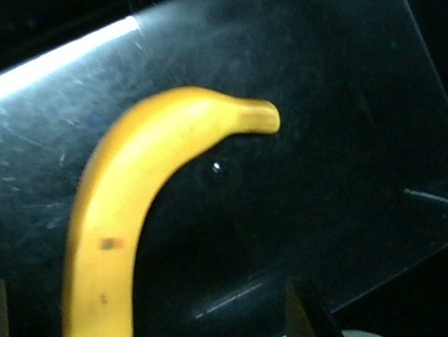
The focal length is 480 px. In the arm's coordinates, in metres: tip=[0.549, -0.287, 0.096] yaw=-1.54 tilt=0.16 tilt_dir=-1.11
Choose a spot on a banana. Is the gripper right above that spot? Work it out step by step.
Banana: pixel (120, 227)
Spot straight below the gripper: (137, 235)
Error right in the picture: about -0.008 m
Error up in the picture: about 0.004 m
Picture right, in the arm's axes = (cos(yaw), sin(yaw)) = (cos(-1.54), sin(-1.54)) = (0.031, -1.000)
Picture up, in the arm's axes = (-sin(yaw), cos(yaw)) = (1.000, 0.031)
Move = error right * picture right + error up * picture up = -0.008 * (0.031, -1.000) + 0.004 * (1.000, 0.031) = (0.004, 0.008) m
Goal = tip + move = (0.549, -0.287) + (0.004, 0.008) = (0.553, -0.279) m
Length of the move = sqrt(0.004^2 + 0.008^2) = 0.009 m
Lined up (within 0.02 m)? 0.009 < 0.02, so yes
